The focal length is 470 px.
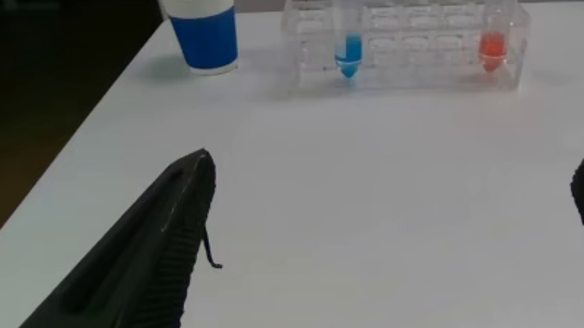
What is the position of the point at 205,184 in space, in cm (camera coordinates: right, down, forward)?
(-2.0, 0.5, 11.4)

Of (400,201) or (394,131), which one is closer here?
(400,201)

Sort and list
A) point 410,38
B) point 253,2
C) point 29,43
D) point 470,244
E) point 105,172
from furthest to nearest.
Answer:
point 29,43 > point 253,2 > point 410,38 > point 105,172 > point 470,244

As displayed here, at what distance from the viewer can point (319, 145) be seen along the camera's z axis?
1.377ft

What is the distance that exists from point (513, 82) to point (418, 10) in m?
0.124

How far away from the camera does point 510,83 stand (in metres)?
0.464

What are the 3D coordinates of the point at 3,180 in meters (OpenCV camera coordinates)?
(-0.983, 0.058, 1.743)

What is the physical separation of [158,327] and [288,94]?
0.425 m

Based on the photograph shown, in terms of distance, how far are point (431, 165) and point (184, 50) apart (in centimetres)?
30.9

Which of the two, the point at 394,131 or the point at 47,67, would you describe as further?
the point at 47,67

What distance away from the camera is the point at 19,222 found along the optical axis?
380mm

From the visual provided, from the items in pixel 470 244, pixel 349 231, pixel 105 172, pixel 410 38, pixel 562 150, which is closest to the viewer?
pixel 470 244

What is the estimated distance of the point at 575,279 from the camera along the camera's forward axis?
0.277 meters

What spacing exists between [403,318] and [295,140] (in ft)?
0.662

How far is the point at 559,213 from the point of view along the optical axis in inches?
12.69

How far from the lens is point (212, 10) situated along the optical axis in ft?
1.641

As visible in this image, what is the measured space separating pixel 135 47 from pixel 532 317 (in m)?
2.525

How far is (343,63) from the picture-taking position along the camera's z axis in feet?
1.557

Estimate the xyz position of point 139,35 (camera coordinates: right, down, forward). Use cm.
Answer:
(-79.0, -67.3, 262.4)

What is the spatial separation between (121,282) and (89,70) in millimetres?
2500

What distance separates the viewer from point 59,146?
1876 millimetres

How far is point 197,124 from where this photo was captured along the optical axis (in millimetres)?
466

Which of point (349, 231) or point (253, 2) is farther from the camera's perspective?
point (253, 2)
